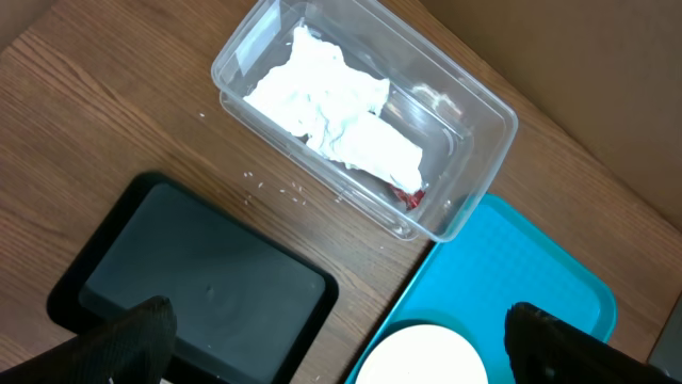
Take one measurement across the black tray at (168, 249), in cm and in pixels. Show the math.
Real size ≈ 28.2 cm
Edge pixels: (91, 237), (299, 362)
Size in pixels = sqrt((299 - 91)^2 + (362 - 237)^2) = 243 px
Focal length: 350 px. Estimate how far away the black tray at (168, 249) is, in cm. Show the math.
Distance from the camera = focal length * real size / size in pixels = 350 * 28.2 / 243 = 40.6 cm
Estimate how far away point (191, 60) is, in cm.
44.1
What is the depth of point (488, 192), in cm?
51.1
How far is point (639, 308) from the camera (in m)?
0.551
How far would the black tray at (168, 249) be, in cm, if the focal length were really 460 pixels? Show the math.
Distance from the camera = focal length * real size / size in pixels = 460 * 28.2 / 243 = 53.4 cm
